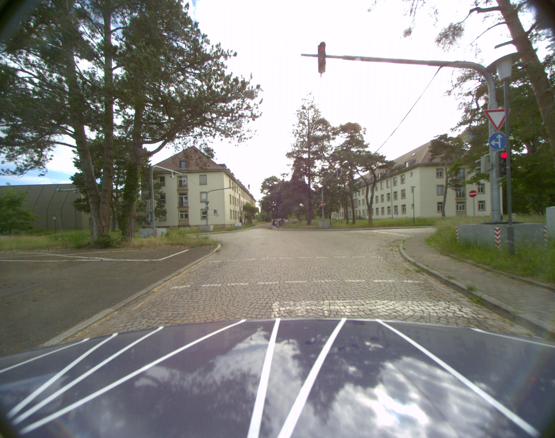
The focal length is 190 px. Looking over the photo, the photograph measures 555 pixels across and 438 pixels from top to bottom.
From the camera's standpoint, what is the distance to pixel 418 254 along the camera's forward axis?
27.1 ft

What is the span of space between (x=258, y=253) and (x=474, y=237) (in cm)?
803

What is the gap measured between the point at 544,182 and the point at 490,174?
1798 centimetres

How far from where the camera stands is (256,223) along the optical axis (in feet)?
219

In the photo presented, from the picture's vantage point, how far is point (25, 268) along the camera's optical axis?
7147mm

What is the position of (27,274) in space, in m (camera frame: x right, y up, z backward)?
(-8.33, -1.77, -6.46)

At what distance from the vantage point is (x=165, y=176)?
128 feet

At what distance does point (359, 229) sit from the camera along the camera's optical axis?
25.1 m

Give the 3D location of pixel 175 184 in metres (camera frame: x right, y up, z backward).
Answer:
(-20.85, 7.40, -39.22)

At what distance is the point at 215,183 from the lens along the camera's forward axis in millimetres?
39313

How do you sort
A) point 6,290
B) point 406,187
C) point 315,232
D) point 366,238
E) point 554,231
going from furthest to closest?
point 406,187 > point 315,232 > point 366,238 > point 554,231 > point 6,290

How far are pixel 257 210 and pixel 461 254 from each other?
53.6 metres

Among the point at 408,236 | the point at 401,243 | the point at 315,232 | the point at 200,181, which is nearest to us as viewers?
the point at 401,243

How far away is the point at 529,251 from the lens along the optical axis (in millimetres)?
4864

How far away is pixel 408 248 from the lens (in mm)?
9790

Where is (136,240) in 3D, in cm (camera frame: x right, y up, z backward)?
(-994, -137, -1361)

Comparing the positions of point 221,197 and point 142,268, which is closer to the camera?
point 142,268

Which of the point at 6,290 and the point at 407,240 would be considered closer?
the point at 6,290

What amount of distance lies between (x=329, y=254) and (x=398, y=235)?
11.2 metres

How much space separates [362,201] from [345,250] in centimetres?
6329

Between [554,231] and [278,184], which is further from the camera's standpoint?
[278,184]

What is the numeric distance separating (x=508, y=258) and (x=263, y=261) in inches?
282

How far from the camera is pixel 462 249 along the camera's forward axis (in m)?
6.72
